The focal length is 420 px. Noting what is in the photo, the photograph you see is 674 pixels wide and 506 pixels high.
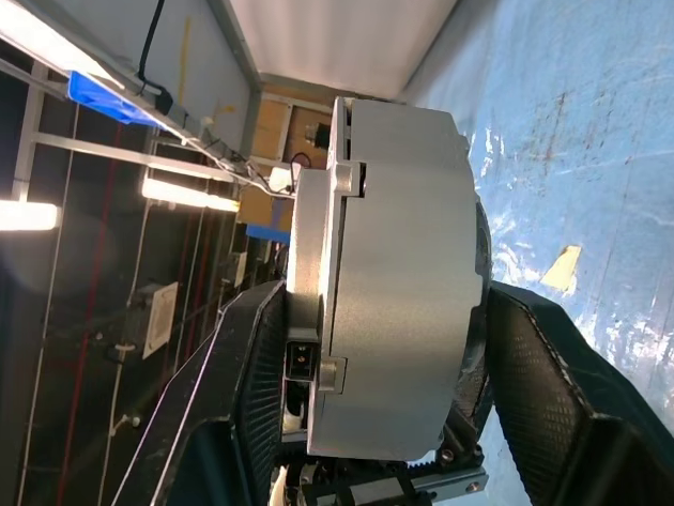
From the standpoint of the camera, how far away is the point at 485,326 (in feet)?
0.310

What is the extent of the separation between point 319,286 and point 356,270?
0.012 meters

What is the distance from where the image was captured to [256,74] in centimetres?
107.8

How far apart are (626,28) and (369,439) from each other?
10.24 inches

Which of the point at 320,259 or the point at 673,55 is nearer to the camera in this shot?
the point at 320,259

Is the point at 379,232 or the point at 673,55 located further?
the point at 673,55

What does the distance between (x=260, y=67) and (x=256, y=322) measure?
3.817 ft

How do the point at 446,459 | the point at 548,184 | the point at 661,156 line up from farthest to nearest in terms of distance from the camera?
the point at 548,184 > the point at 661,156 > the point at 446,459

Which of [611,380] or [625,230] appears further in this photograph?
[625,230]

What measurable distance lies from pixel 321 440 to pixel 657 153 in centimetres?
19.5

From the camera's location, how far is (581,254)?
0.738 feet

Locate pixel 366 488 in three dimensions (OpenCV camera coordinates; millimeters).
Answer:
(10, 77, 137)

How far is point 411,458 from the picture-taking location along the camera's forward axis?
0.095 meters

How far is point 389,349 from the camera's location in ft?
0.270

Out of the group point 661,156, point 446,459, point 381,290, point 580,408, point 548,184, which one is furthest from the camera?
point 548,184

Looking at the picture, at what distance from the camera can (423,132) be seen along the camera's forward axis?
3.95 inches

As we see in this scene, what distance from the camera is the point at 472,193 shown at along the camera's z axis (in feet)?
0.287

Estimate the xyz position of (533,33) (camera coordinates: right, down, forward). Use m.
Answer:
(0.162, -0.181, 0.345)

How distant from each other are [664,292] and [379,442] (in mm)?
145

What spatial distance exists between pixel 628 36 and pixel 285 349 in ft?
0.835

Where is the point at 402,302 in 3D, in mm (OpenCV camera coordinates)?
(13, 10, 81)

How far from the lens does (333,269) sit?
0.270ft

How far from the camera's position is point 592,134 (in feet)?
0.779
